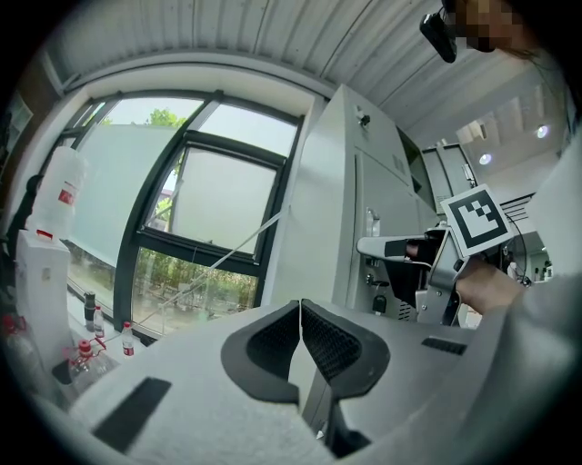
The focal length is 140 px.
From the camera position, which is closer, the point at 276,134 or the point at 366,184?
the point at 366,184

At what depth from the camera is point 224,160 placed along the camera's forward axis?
94.0 centimetres

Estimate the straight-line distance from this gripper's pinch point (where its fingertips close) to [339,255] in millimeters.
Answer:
125

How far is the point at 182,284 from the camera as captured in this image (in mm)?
683

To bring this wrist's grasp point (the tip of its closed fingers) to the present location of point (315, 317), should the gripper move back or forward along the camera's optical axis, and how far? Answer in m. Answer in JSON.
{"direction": "back", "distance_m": 0.024}

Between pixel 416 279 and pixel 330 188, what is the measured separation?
0.242 m

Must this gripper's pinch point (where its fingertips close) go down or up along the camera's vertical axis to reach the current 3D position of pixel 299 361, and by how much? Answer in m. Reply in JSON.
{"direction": "down", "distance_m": 0.203}

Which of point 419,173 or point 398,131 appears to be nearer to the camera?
point 398,131

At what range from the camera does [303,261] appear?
0.342 m

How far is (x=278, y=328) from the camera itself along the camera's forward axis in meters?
0.076

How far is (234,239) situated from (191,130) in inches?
37.94

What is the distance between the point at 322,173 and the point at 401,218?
0.247 meters

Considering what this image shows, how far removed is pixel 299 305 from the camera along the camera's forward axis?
10.1 centimetres

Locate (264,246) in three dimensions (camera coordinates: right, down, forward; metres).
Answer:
(-0.204, 0.087, 0.858)

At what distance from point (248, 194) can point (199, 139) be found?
2.011 ft

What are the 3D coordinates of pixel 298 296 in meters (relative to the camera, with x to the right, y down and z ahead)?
(0.006, 0.151, 0.308)

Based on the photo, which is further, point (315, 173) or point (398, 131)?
point (398, 131)

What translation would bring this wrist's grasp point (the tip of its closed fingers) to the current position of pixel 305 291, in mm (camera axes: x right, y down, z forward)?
(11, 75, 179)

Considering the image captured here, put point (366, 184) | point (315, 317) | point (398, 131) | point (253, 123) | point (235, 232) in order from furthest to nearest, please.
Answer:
point (253, 123) → point (235, 232) → point (398, 131) → point (366, 184) → point (315, 317)

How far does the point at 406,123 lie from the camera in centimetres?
114.2

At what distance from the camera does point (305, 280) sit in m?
0.304

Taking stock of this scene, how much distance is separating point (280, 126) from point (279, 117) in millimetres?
124

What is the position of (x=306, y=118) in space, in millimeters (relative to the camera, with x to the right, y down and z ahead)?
(96, -1042, 1035)

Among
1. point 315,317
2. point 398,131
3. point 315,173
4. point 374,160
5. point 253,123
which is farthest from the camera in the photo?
point 253,123

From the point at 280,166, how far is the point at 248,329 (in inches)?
44.80

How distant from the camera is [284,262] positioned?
50.9 cm

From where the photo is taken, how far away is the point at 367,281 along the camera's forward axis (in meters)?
0.223
